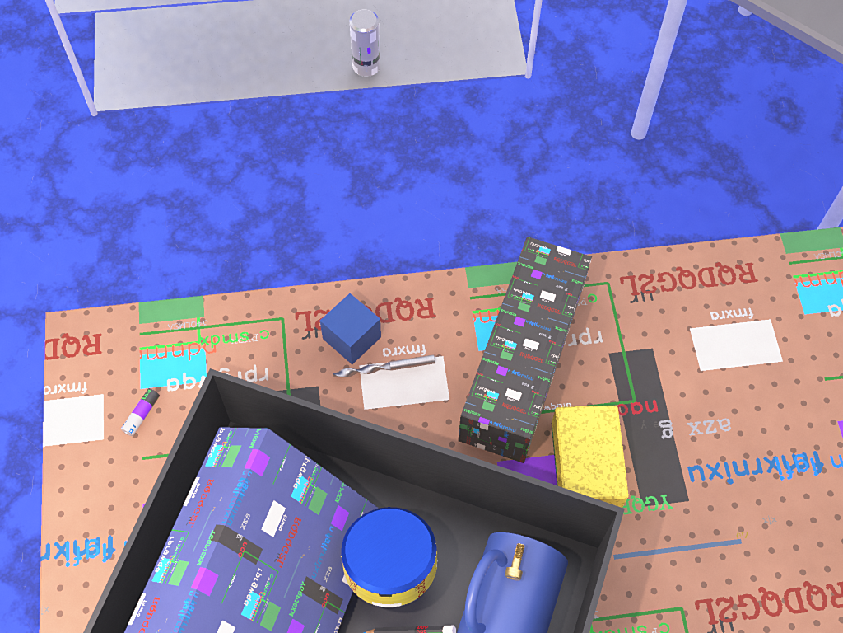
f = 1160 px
Hey, which is nearer the camera, the block at [351, 328] or the can at [389, 556]? Answer: can
Camera distance of the box at [523, 349] (cm)? Answer: 115.1
Measure how far the block at [351, 328] and pixel [89, 424] are from each other. [cm] Answer: 28.4
Distance from camera to the mug at [510, 597]: does it exceed 77 centimetres? Answer: Yes.
dist the can at [389, 556] to the box at [523, 349] (cm)? Answer: 25.4
between pixel [89, 424] and pixel [364, 545] which is further from camera Answer: pixel [89, 424]
